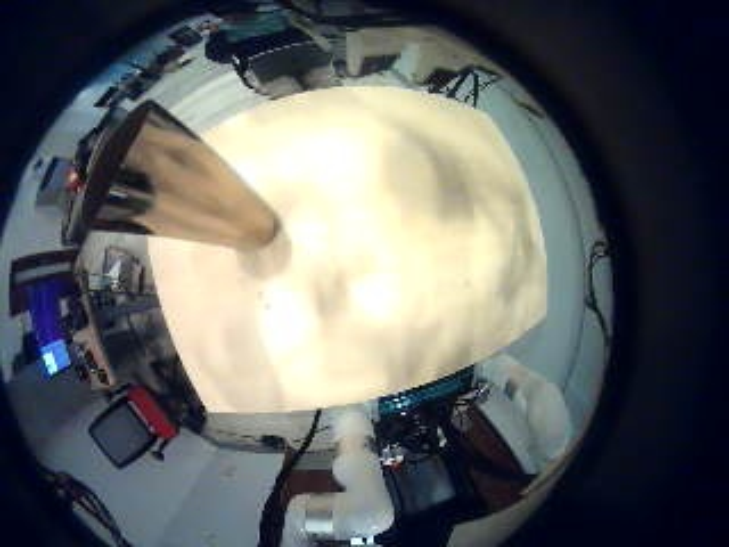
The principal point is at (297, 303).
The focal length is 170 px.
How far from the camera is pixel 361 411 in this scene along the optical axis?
0.35m

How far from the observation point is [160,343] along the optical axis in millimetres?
1207

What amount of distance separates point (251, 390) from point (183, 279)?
0.31m

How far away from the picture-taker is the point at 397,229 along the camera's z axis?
0.27 meters

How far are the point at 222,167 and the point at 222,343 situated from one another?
0.34 meters

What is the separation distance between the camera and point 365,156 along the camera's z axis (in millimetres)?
253

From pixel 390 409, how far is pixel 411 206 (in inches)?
19.82

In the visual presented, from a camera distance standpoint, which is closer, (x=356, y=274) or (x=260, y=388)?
(x=356, y=274)

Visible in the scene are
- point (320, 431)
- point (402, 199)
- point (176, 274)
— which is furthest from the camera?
point (320, 431)

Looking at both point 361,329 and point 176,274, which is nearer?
point 361,329

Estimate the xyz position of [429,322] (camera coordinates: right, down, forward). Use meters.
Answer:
(0.261, 0.039, 0.295)

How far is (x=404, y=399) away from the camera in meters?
0.39

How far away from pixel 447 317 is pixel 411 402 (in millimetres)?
269

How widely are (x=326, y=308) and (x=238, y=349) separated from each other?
8.52 inches

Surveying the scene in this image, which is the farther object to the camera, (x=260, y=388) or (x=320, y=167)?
(x=260, y=388)

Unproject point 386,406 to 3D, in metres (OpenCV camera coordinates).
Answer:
(0.234, 0.287, 0.395)

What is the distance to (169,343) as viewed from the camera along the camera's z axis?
3.916 ft

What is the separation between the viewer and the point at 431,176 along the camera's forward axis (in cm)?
23.9

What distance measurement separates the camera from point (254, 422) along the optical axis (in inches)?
49.87

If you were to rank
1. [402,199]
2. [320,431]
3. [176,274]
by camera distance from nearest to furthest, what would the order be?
[402,199] < [176,274] < [320,431]

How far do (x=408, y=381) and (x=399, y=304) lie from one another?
18.5cm

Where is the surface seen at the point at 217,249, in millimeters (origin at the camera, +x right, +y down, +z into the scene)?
(-175, -113, 326)

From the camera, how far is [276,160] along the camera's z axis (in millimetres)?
276
